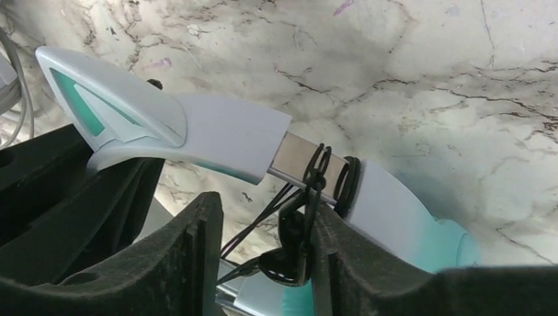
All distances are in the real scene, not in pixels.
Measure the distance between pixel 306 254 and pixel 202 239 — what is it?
0.161 feet

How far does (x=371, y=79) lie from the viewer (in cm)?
18.1

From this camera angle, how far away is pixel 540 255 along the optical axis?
0.662 feet

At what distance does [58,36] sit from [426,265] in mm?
260

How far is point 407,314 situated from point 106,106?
0.384ft

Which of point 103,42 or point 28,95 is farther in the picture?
point 28,95

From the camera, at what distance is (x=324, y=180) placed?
5.48 inches

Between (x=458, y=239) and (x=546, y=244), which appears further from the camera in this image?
(x=546, y=244)

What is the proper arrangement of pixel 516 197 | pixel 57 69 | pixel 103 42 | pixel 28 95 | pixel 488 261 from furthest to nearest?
pixel 28 95
pixel 103 42
pixel 488 261
pixel 516 197
pixel 57 69

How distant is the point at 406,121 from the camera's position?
7.35 inches

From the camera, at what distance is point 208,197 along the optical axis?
0.14m

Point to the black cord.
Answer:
(317, 169)

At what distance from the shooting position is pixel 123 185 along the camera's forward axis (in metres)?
0.17

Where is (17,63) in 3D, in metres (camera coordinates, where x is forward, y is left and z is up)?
(0.265, 0.177, 0.064)

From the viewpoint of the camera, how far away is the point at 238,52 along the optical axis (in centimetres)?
20.4

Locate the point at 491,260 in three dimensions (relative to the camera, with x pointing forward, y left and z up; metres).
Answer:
(0.219, -0.116, -0.056)

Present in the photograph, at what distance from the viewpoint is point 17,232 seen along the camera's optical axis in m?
0.16
